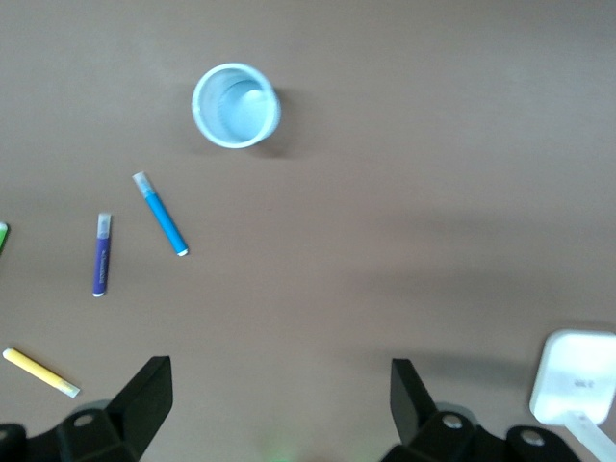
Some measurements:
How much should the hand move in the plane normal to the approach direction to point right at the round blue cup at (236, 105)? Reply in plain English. The alignment correction needed for the round blue cup at (236, 105) in the gripper's own frame is 8.5 cm to the left and 19.0 cm up.
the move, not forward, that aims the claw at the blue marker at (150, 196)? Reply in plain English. Shift it 21.2 cm to the left and 6.8 cm up.
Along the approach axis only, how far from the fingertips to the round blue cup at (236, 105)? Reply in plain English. 35.7 cm forward.
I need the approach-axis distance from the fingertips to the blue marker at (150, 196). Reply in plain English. 37.5 cm in the pointing direction.
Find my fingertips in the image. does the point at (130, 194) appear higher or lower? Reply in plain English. The point at (130, 194) is higher in the image.
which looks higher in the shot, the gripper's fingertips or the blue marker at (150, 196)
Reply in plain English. In the shot, the blue marker at (150, 196) appears higher than the gripper's fingertips.
